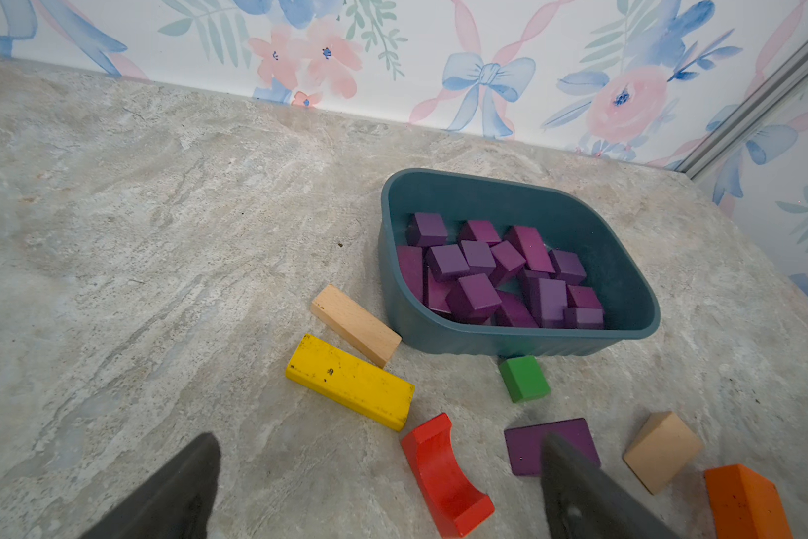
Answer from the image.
Looking at the yellow bar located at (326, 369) and the green block located at (521, 371), the one lying farther from the gripper's fingertips is the green block.
Of the red arch block located at (461, 507) and the purple brick located at (425, 229), the object with the larger distance to the gripper's fingertips is the purple brick.
